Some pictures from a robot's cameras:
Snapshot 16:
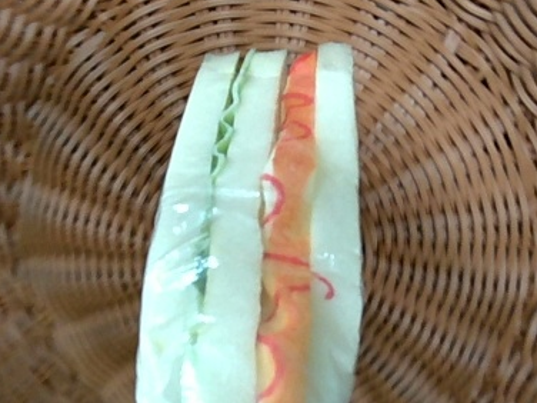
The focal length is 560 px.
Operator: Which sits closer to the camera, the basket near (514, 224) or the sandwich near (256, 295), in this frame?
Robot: sandwich
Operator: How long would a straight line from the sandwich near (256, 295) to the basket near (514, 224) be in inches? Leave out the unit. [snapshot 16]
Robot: 5.3
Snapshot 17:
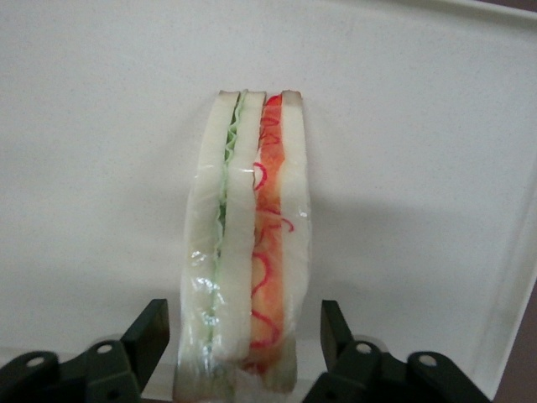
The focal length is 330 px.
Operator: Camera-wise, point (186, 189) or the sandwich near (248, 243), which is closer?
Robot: sandwich near (248, 243)
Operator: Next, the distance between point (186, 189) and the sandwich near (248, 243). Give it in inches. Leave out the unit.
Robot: 3.3
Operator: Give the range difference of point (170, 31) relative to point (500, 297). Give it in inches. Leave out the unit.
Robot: -1.6
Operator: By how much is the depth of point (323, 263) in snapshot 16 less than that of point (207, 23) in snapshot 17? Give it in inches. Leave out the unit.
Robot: 2.0
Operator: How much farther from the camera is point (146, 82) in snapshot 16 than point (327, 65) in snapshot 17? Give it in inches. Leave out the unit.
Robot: 1.4
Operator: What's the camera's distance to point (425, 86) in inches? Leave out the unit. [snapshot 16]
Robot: 8.2
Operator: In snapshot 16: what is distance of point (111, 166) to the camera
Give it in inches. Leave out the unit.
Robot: 8.8
